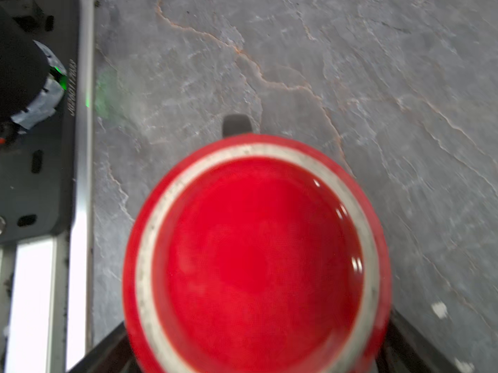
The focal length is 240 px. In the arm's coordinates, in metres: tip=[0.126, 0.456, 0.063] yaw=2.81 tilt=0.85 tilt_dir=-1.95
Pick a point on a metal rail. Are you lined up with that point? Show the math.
Metal rail: pixel (76, 232)
Going straight down, the gripper lands at: (255, 303)
Gap right in the picture ≈ -0.112 m
Gap up in the picture ≈ 0.039 m
Picture right, in the arm's axes = (cos(yaw), sin(yaw)) = (cos(2.81), sin(2.81)) = (-0.946, 0.326)
Picture up, in the arm's axes = (-sin(yaw), cos(yaw)) = (-0.326, -0.946)
Move = gap right · picture right + gap up · picture up = -0.112 · (-0.946, 0.326) + 0.039 · (-0.326, -0.946) = (0.093, -0.073) m
Target = tip + move = (0.126, 0.456) + (0.093, -0.073) = (0.219, 0.383) m
Length of the move = √(0.093² + (-0.073)²) = 0.118 m
Lined up (within 0.02 m)? 0.118 ≥ 0.02, so no
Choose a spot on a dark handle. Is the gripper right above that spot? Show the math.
Dark handle: pixel (236, 124)
Going straight down, the gripper lands at: (255, 303)
Gap right in the picture ≈ -0.015 m
Gap up in the picture ≈ 0.115 m
Picture right, in the arm's axes = (cos(yaw), sin(yaw)) = (cos(2.81), sin(2.81)) = (-0.946, 0.326)
Picture up, in the arm's axes = (-sin(yaw), cos(yaw)) = (-0.326, -0.946)
Move = gap right · picture right + gap up · picture up = -0.015 · (-0.946, 0.326) + 0.115 · (-0.326, -0.946) = (-0.023, -0.114) m
Target = tip + move = (0.126, 0.456) + (-0.023, -0.114) = (0.103, 0.342) m
Length of the move = √((-0.023)² + (-0.114)²) = 0.116 m
Lined up (within 0.02 m)? 0.116 ≥ 0.02, so no
